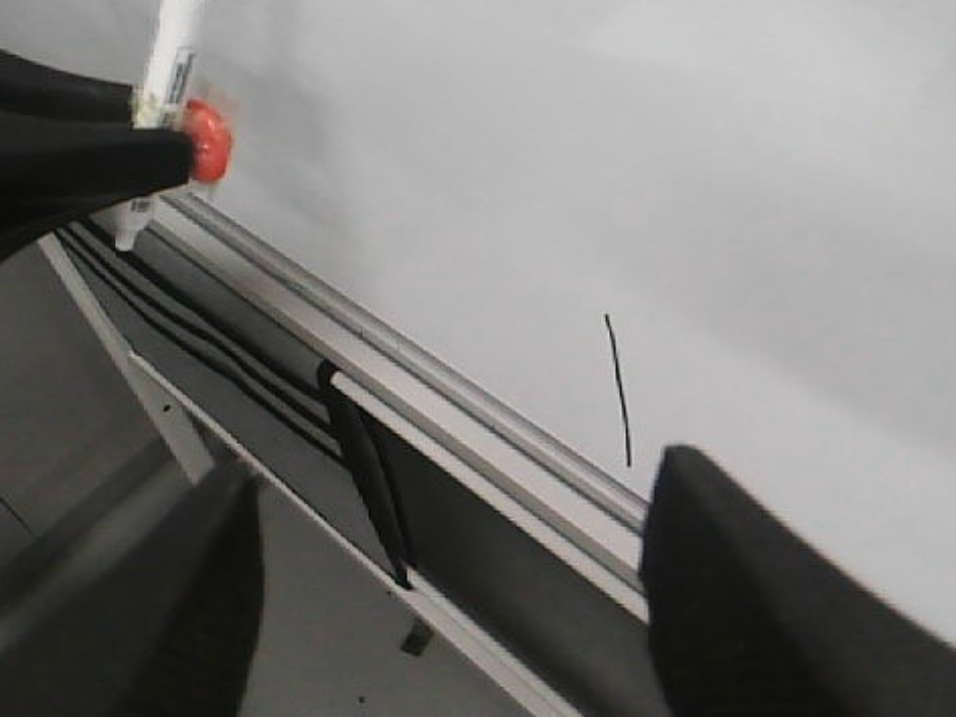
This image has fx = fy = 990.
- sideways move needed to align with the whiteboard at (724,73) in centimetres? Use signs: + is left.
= -6.1
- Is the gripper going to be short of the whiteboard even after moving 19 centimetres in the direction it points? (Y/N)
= N
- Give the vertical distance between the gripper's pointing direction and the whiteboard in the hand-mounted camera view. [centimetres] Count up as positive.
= 3.0
